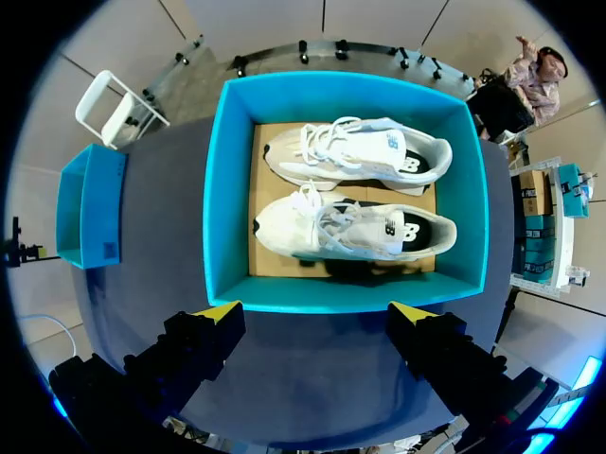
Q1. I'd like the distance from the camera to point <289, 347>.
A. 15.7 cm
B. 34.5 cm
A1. B. 34.5 cm

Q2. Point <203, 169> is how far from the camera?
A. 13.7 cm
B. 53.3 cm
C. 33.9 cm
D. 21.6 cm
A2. C. 33.9 cm

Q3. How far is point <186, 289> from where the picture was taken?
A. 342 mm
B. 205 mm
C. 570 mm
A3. A. 342 mm

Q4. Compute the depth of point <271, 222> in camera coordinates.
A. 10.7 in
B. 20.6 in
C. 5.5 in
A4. A. 10.7 in

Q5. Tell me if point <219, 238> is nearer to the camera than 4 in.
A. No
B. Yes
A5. A. No

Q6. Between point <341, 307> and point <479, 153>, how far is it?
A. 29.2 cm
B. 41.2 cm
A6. A. 29.2 cm

